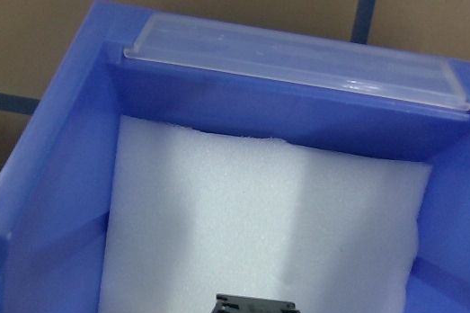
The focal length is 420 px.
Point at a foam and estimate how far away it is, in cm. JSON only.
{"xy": [279, 219], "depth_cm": 22.8}
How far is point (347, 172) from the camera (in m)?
0.225
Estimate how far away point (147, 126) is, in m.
0.218
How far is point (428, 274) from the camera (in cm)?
21.9
